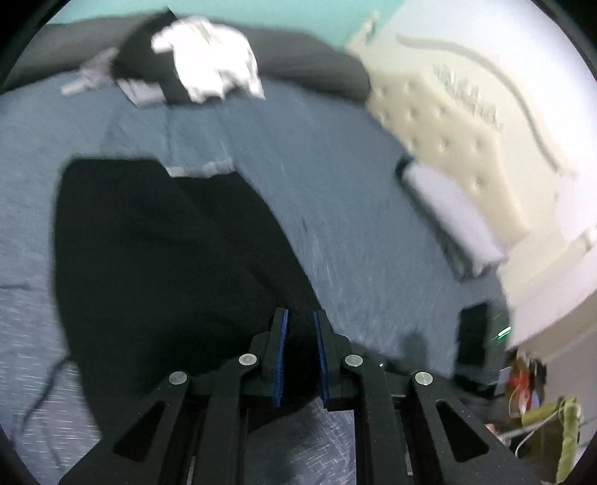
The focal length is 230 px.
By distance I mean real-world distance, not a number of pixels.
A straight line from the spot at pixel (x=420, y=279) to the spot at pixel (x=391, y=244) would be 8.5 cm long.
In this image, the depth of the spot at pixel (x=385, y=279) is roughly 34.3 cm.
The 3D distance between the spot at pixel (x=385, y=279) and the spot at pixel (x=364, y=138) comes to 56.1 cm.
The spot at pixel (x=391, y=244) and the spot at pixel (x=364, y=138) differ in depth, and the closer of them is the spot at pixel (x=391, y=244).
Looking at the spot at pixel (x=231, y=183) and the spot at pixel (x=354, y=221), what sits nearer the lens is the spot at pixel (x=231, y=183).
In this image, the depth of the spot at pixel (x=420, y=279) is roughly 37.8 cm.
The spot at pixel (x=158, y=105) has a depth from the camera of 33.2 cm.
